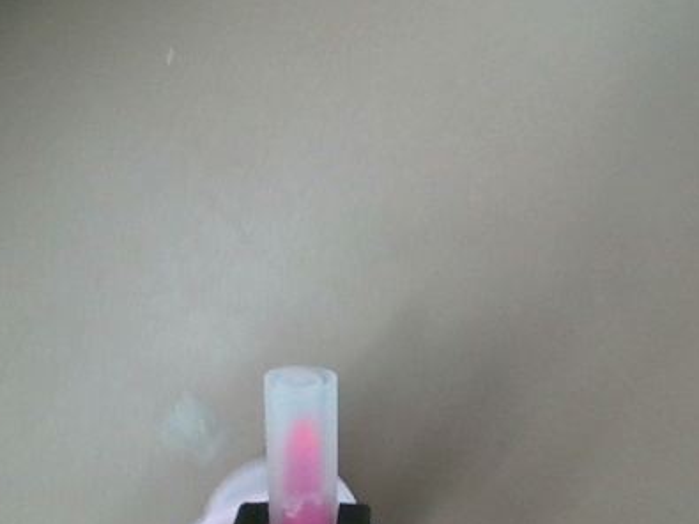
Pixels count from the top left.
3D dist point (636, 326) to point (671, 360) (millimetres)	26
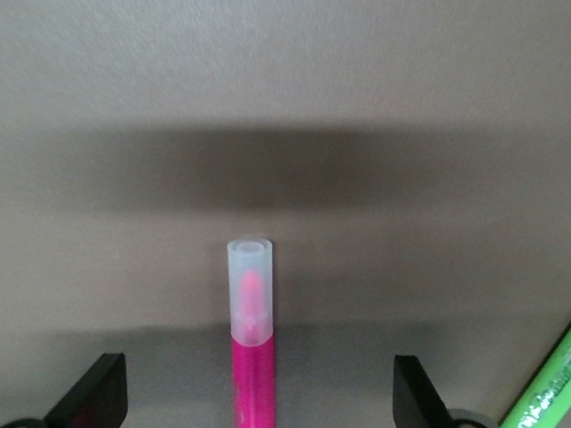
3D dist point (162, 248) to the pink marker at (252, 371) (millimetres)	57
